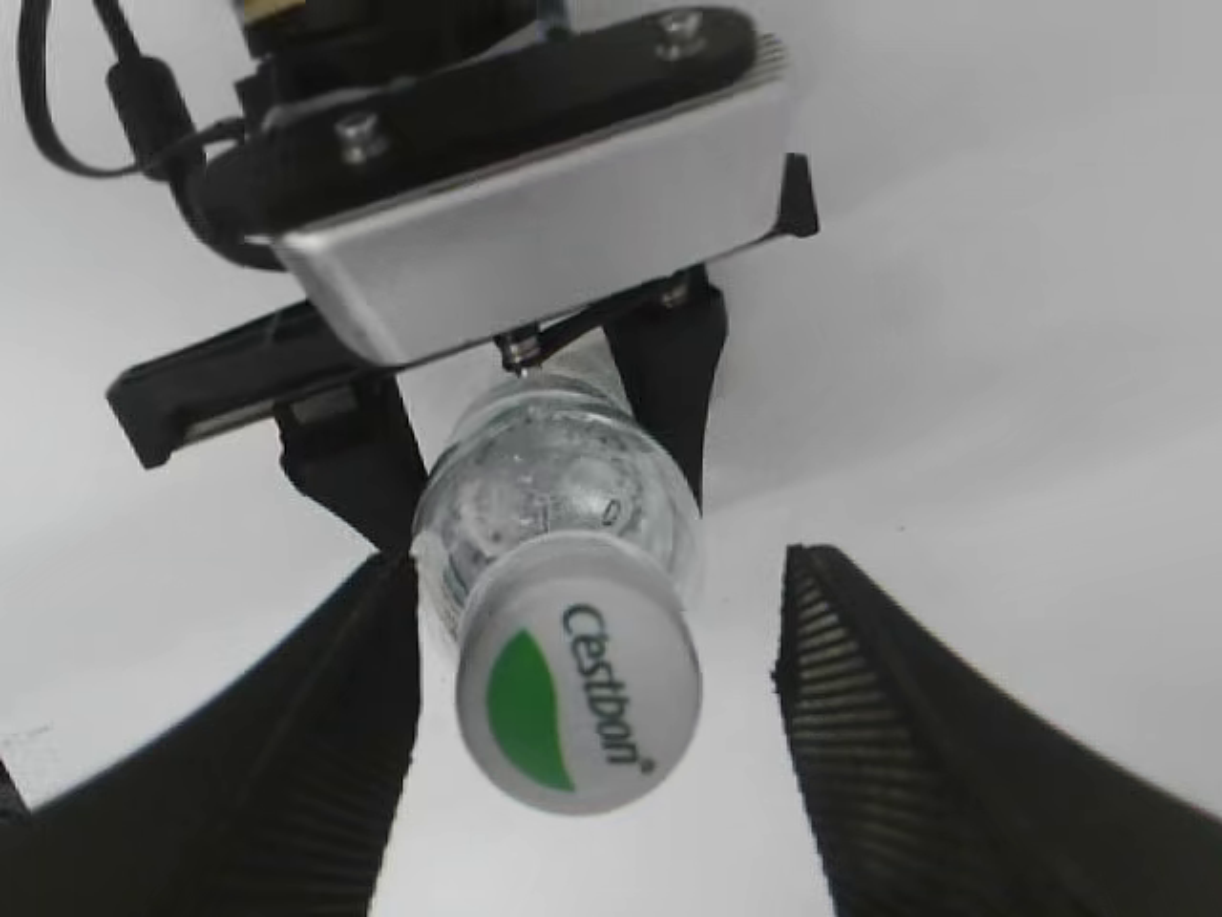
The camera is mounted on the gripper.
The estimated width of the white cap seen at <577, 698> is 2.9 cm.
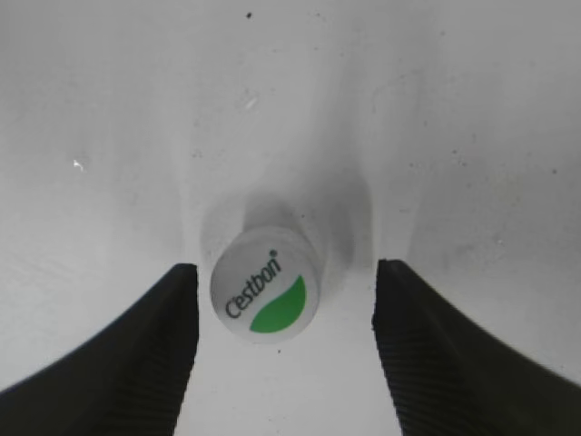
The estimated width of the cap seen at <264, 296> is 3.2 cm.
